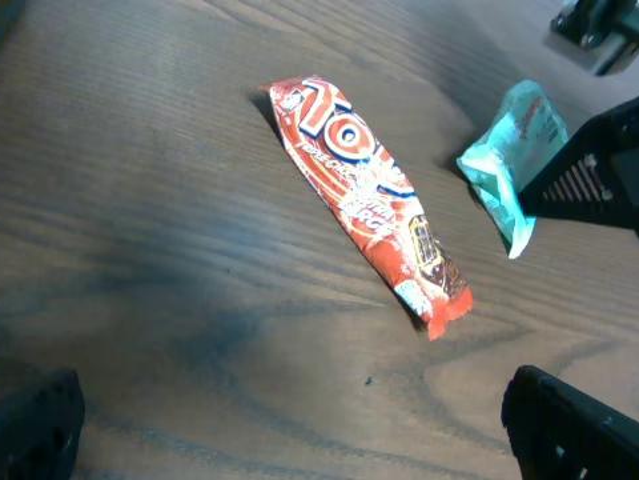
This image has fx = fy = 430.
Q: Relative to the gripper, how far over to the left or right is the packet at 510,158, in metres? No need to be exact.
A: 0.15 metres right
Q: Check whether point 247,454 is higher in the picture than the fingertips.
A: no
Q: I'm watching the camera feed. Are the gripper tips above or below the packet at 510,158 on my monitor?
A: below
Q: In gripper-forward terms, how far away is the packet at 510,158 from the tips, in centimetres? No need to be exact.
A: about 21 centimetres
